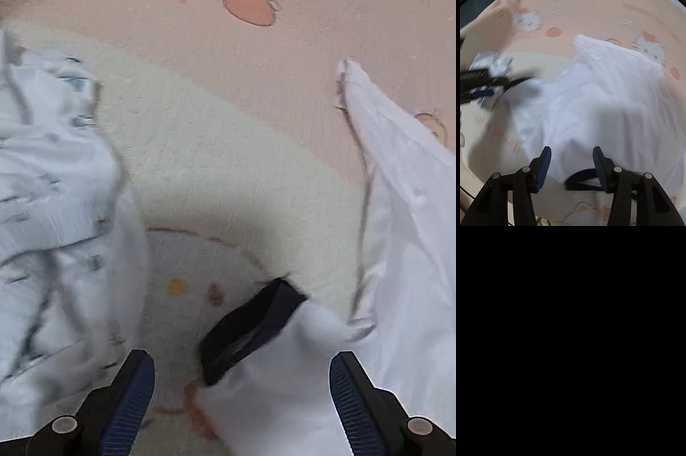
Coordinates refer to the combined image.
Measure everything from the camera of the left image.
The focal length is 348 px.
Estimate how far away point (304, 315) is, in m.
0.200
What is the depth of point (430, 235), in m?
0.304
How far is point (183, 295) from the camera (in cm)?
18.3
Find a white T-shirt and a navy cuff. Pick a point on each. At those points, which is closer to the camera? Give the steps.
White T-shirt: at (426, 263), depth ≈ 27.8 cm
Navy cuff: at (245, 324), depth ≈ 18.6 cm
Comparison: 18.6 < 27.8
Closer: navy cuff
